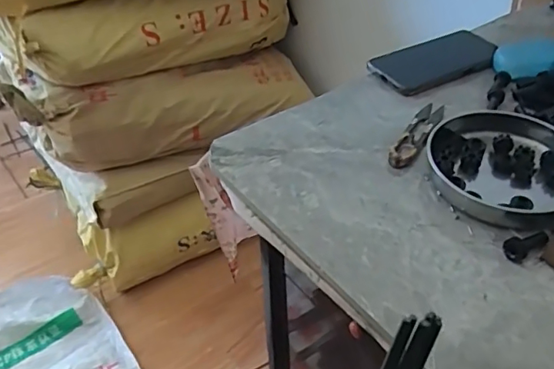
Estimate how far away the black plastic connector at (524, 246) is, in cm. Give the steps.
Edges: (507, 258), (544, 231)
Real size across the line of sight ≈ 3.6 cm
Size in the image = √((544 − 507)² + (258 − 231)²) = 46 px
Focal length ≈ 520 px
Distance = focal length × real size ÷ size in the image = 520 × 3.6 ÷ 46 = 40.7 cm
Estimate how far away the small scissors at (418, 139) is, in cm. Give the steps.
Edges: (441, 105), (393, 168)
Real size across the line of sight ≈ 7.9 cm
Size in the image = √((441 − 393)² + (168 − 105)²) = 79 px
Distance = focal length × real size ÷ size in the image = 520 × 7.9 ÷ 79 = 52.0 cm
